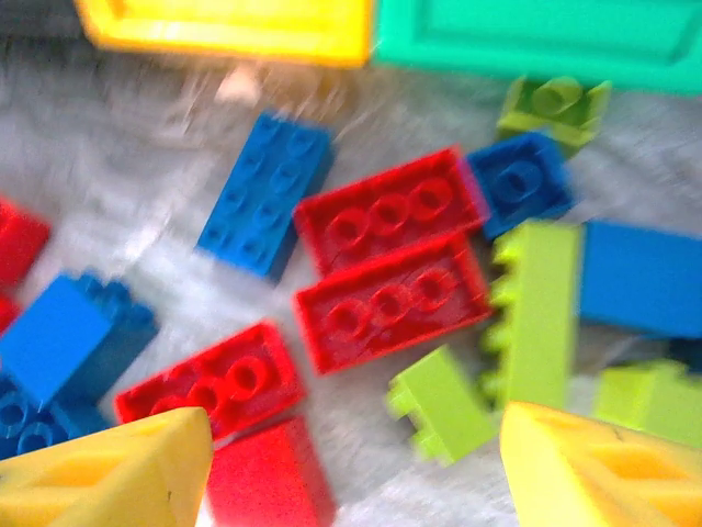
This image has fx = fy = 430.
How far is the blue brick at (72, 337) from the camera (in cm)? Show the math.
Real span ~ 4.3 cm
Opposite edges: (35, 302), (116, 379)
Span in the image = sqrt((116 - 35)**2 + (379 - 302)**2) = 112 px
Distance from the camera = focal length * real span / span in the image = 430 * 4.3 / 112 = 16.5 cm
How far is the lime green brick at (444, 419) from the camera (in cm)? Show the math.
Real span ~ 3.1 cm
Opposite edges: (410, 367), (466, 454)
Span in the image = sqrt((466 - 410)**2 + (454 - 367)**2) = 103 px
Distance from the camera = focal length * real span / span in the image = 430 * 3.1 / 103 = 12.9 cm
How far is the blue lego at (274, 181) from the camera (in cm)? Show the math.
Real span ~ 6.2 cm
Opposite edges: (236, 266), (300, 124)
Span in the image = sqrt((300 - 236)**2 + (266 - 124)**2) = 156 px
Distance from the camera = focal length * real span / span in the image = 430 * 6.2 / 156 = 17.1 cm
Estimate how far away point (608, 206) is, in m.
0.171
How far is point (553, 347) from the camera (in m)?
0.133
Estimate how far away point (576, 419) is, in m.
0.081
